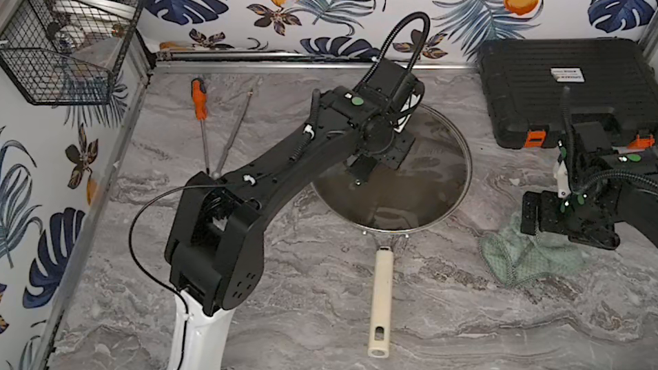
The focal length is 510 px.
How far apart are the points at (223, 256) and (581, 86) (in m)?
0.89
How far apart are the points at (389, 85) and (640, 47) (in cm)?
77.8
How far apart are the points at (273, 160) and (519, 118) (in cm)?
64.1
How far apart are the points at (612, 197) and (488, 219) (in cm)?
39.4
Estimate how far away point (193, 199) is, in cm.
52.7
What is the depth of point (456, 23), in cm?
117.8
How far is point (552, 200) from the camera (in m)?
0.79
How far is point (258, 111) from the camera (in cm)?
116.0
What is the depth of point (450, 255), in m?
0.94
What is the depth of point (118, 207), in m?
1.01
